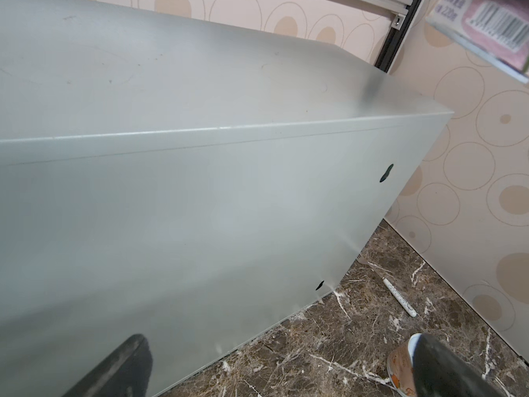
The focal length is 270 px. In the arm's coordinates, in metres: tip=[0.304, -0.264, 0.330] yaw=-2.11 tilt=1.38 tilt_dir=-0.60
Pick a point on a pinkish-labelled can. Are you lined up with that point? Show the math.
Pinkish-labelled can: pixel (400, 356)
Spot straight below the gripper: below the image
Offset right in the image ≈ 0.276 m
Offset up in the image ≈ 0.137 m
Image right, in the arm's axes = (cos(yaw), sin(yaw)) = (cos(-2.11), sin(-2.11)) = (-0.513, -0.858)
Image up, in the arm's axes = (-sin(yaw), cos(yaw)) = (0.858, -0.513)
Move = offset right × image right + offset up × image up = 0.276 × (-0.513, -0.858) + 0.137 × (0.858, -0.513) = (-0.024, -0.307) m
Target = tip + move = (0.304, -0.264) + (-0.024, -0.307) = (0.280, -0.571) m
Length of the move = √((-0.024)² + (-0.307)²) = 0.308 m
Lined up (within 0.02 m)? 0.308 ≥ 0.02, so no
